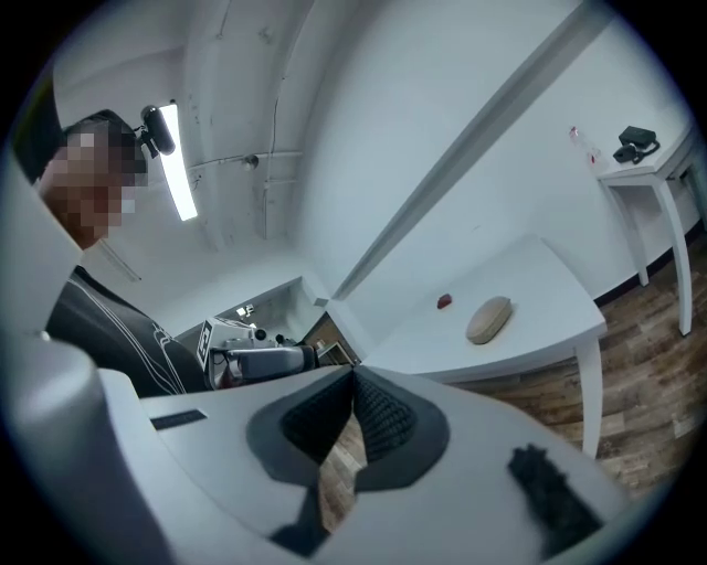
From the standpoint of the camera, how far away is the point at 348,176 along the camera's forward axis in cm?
136.3

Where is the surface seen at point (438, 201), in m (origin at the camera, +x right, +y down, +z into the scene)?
(0.605, -0.574, 1.073)

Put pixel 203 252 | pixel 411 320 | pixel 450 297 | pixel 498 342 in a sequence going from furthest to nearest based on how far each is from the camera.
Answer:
pixel 203 252 > pixel 411 320 > pixel 450 297 > pixel 498 342

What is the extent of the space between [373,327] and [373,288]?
0.656 metres

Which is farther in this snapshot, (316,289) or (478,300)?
(316,289)

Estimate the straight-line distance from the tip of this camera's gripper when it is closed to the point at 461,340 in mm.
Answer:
472

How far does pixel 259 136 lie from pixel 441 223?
6.574ft

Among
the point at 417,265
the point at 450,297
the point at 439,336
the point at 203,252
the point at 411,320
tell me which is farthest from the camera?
the point at 203,252

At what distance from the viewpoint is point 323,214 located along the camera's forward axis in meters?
1.836

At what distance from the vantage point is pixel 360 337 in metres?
2.464

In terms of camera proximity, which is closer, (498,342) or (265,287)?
(498,342)

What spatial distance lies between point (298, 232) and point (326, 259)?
0.701 metres

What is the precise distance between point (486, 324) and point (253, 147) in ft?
7.692

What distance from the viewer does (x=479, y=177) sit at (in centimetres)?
80.8

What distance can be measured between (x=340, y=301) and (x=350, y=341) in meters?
0.655

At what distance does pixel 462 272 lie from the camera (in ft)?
3.765

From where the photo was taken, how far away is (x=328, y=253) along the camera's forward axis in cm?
207.7

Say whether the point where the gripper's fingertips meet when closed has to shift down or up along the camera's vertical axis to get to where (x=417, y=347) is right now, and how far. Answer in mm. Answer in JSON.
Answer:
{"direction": "down", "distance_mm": 211}

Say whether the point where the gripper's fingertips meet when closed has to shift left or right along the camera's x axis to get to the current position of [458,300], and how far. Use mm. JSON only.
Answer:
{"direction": "right", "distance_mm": 527}

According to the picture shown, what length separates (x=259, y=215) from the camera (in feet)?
7.473

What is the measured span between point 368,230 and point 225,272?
85.94 inches

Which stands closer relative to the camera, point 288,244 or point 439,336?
point 439,336

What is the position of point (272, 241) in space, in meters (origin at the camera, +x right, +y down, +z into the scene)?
(-1.386, -0.660, 2.605)

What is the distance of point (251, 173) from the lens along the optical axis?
1.684 metres

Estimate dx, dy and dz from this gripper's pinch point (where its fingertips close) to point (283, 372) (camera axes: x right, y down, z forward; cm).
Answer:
(-7.8, 5.7, 6.8)

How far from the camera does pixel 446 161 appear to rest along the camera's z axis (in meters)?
0.890

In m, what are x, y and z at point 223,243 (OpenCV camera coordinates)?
(-1.968, -0.556, 2.103)
